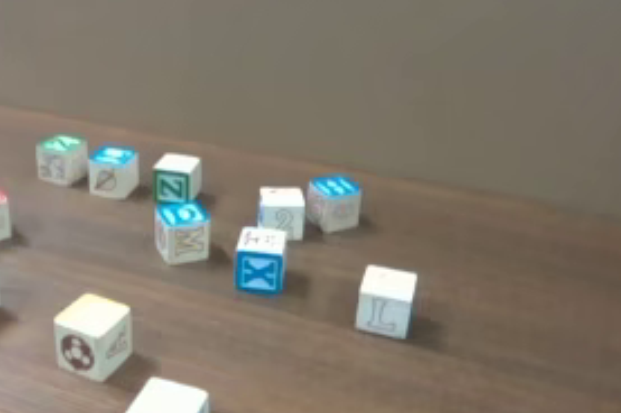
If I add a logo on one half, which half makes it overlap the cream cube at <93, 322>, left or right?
left

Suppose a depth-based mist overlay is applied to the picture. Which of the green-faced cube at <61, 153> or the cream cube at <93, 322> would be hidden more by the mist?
the green-faced cube

